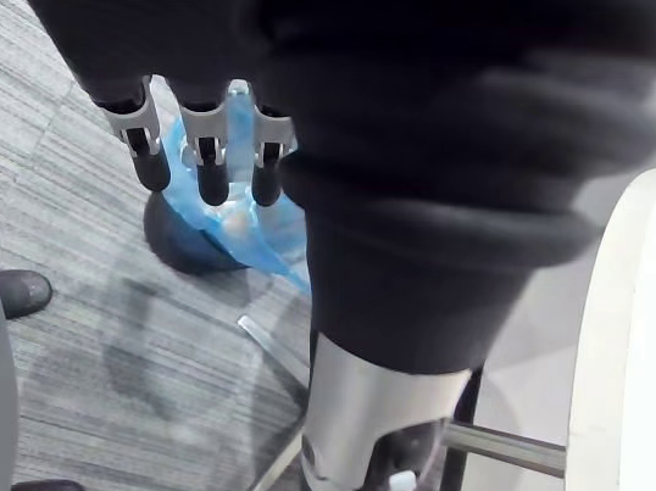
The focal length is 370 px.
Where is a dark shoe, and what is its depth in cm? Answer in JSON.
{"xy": [23, 290], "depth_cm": 48.7}
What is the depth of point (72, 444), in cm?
52.3
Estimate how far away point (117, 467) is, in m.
0.55
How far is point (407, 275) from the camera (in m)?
0.06
